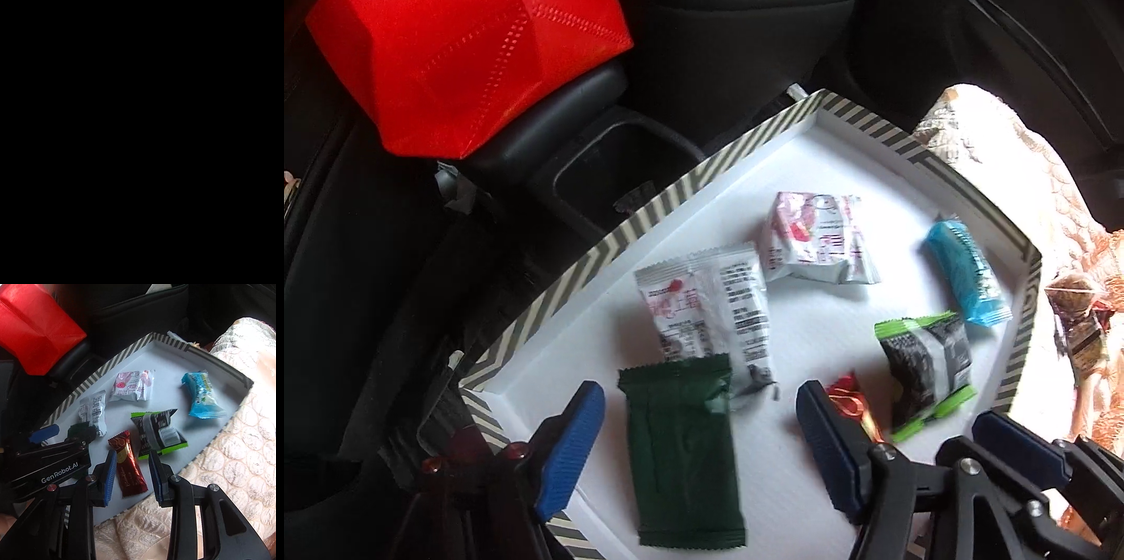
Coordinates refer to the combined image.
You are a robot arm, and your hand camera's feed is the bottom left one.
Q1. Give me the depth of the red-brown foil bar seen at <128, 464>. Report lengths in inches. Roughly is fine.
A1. 6

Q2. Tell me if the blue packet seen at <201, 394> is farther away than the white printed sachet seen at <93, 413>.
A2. no

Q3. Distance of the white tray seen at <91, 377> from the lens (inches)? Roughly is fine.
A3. 9

